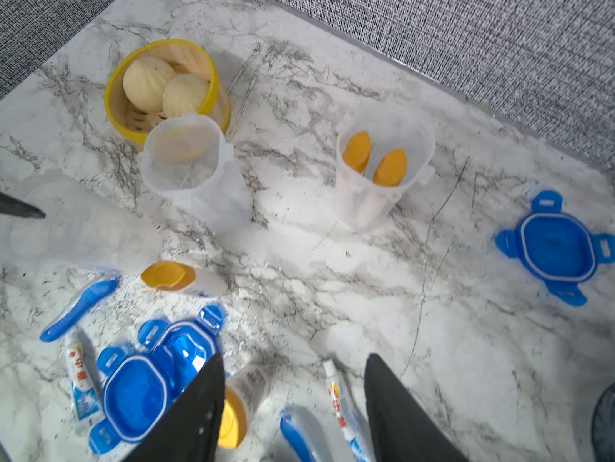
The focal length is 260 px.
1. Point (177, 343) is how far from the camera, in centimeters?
31.4
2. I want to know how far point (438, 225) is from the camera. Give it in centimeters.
34.5
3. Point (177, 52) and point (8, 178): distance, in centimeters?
33.8
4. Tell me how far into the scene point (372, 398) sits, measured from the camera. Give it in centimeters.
9.0
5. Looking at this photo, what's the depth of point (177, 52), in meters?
0.384
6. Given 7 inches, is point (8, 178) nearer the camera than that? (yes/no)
No
